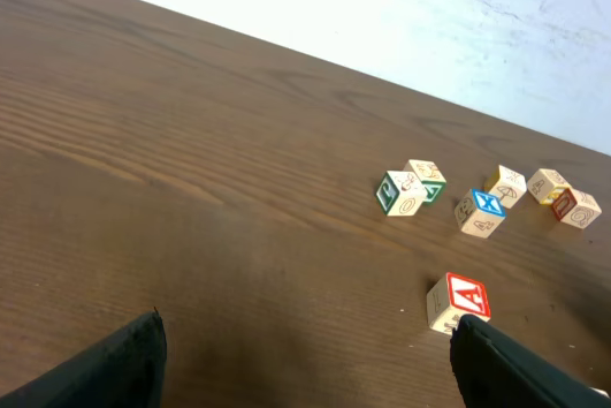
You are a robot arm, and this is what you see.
Is nudging the cube near 505,184 to the left in the camera frame the way to close the gap between it and the gripper?

yes

If paint floods the photo upward from the bottom, does the cube near 505,184 stay clear of it longer than the block near 457,296?

yes

With a gradient filter shading the lower part of the frame, which of the block near 457,296 or the cube near 505,184 receives heavier shading?

the block

